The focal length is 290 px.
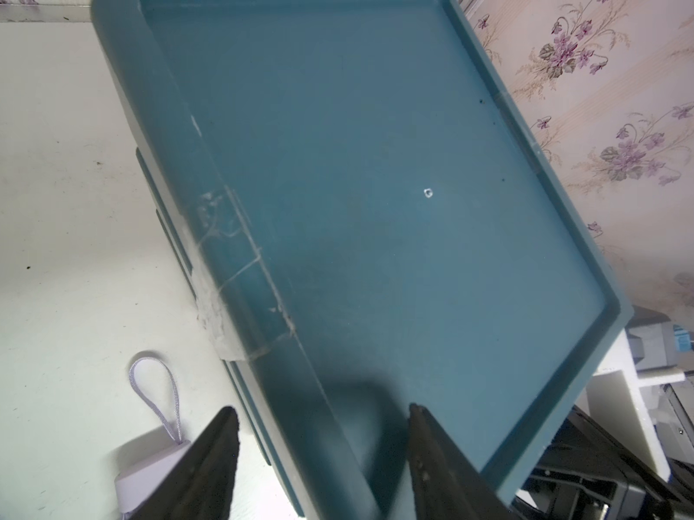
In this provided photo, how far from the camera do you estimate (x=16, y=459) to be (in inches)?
7.94

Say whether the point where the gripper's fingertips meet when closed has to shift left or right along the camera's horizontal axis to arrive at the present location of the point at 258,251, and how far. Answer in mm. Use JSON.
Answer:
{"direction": "left", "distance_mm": 22}

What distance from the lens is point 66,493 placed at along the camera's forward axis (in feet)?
0.687

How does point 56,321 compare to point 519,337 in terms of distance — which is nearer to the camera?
point 519,337

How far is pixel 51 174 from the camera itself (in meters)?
0.254

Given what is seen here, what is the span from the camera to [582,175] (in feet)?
1.984

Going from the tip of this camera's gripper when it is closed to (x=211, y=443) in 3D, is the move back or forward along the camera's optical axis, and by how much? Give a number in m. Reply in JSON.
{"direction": "back", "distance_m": 0.020}

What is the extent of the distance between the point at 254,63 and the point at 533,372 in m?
0.168

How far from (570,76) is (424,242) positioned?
66.1cm

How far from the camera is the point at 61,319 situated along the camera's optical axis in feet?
0.761

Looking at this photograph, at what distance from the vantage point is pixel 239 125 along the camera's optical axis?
0.326ft

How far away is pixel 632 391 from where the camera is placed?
18.4cm

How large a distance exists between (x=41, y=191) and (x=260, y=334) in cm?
31.1

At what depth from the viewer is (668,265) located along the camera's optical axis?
0.558 metres

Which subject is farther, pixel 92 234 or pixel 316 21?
pixel 92 234

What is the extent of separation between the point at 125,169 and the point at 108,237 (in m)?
0.070

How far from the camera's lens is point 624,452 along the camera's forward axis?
0.623 ft

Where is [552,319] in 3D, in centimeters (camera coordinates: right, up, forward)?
(10.1, -2.7, 15.1)

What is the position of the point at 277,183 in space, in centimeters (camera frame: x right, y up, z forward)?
(-2.5, 2.5, 10.1)

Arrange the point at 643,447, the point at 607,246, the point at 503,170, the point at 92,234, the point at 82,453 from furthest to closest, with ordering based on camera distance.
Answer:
the point at 607,246 → the point at 92,234 → the point at 82,453 → the point at 643,447 → the point at 503,170

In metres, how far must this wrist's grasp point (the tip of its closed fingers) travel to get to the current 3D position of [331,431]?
0.009

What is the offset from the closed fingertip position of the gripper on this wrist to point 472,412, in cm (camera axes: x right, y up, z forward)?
(5.4, -0.5, 2.0)

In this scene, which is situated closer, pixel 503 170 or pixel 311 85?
pixel 311 85

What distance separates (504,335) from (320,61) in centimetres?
13.7

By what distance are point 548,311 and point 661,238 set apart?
0.609 m

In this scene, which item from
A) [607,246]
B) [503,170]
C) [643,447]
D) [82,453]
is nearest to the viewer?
[503,170]

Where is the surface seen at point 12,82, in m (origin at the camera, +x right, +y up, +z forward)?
(-0.324, 0.161, 0.258)
